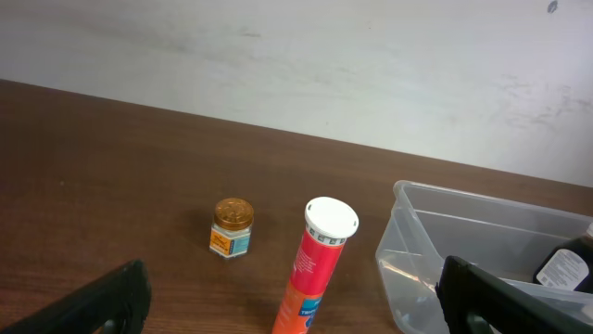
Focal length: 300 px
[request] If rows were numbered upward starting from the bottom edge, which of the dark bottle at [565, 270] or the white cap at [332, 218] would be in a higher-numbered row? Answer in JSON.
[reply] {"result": "the white cap"}
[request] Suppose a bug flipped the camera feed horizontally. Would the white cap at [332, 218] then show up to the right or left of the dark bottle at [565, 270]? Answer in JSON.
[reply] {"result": "right"}
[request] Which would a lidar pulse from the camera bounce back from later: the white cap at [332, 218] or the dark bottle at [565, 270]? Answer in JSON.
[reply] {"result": "the dark bottle"}
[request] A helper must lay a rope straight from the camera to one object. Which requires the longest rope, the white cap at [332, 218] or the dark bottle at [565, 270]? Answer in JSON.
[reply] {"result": "the dark bottle"}
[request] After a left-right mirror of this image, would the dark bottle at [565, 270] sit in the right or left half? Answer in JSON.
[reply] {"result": "left"}
